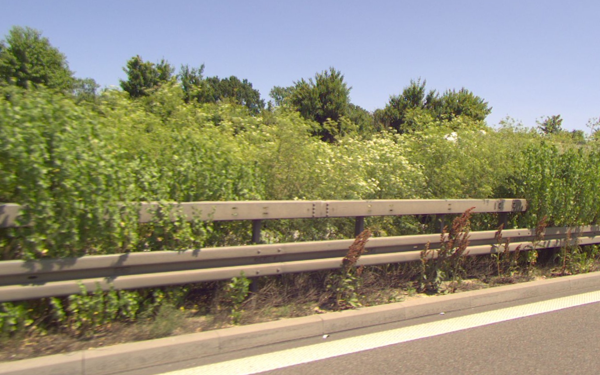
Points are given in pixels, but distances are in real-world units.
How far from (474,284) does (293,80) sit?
34.3 m

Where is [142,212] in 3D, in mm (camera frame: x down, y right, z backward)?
(216, -1426, -4277)

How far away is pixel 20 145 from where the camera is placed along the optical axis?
4.00 metres

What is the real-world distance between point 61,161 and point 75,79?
2790cm

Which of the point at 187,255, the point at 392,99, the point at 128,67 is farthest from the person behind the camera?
the point at 392,99

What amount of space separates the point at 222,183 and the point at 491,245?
381 cm

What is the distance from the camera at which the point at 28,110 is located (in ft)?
13.5

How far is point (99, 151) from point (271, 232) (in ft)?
6.77

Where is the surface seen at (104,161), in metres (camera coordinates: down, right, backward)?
(-0.23, -1.77, -4.30)

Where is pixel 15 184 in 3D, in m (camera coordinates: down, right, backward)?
(-0.03, -2.33, -3.96)

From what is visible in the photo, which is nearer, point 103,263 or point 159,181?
point 103,263

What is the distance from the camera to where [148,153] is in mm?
5078

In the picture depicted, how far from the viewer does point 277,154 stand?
5.67 meters

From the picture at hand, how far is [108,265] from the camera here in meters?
4.05

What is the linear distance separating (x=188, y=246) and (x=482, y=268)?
428cm

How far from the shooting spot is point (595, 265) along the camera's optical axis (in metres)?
6.80

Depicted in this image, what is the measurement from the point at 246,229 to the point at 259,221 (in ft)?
1.95

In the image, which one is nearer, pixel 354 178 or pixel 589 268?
pixel 354 178

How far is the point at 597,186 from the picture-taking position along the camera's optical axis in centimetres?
726

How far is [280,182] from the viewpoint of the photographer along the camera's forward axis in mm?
5647

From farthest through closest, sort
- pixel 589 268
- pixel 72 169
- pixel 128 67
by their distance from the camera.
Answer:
pixel 128 67 → pixel 589 268 → pixel 72 169

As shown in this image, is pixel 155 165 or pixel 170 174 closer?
pixel 155 165

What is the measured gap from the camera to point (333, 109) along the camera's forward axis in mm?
34647
